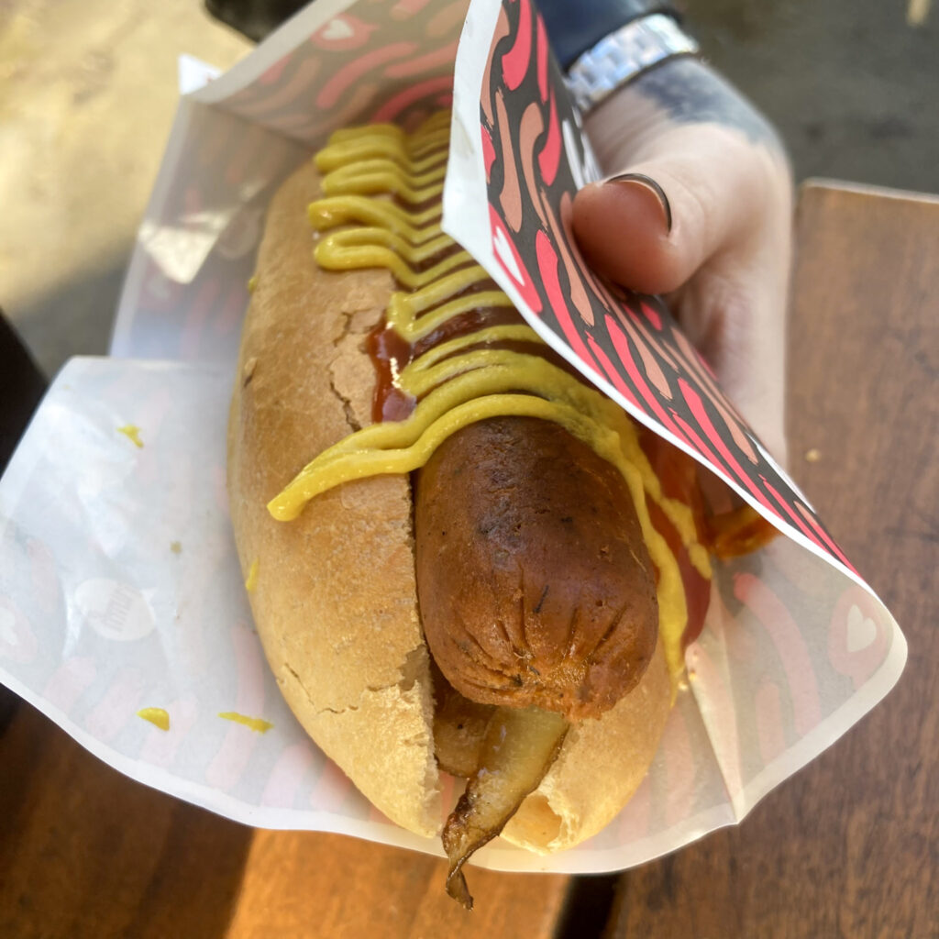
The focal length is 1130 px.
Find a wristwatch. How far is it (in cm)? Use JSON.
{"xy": [625, 57], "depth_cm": 34.0}
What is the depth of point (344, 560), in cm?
23.7
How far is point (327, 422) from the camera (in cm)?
24.7
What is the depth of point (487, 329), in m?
0.24
